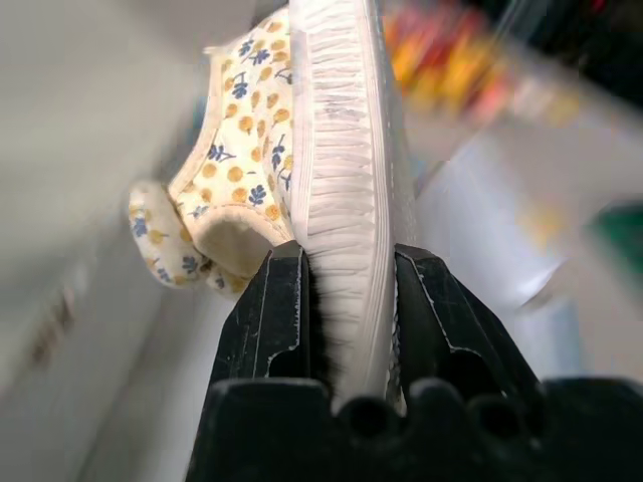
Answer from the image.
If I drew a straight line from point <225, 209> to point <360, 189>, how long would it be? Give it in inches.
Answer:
~2.0 inches.
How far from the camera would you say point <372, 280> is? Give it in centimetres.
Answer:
~8.4 centimetres.
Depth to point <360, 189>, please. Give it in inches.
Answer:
~3.8 inches.
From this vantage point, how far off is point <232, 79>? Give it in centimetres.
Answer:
~14.9 centimetres.
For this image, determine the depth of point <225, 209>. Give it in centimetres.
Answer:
~12.9 centimetres.
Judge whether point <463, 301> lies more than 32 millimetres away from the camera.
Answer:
Yes.
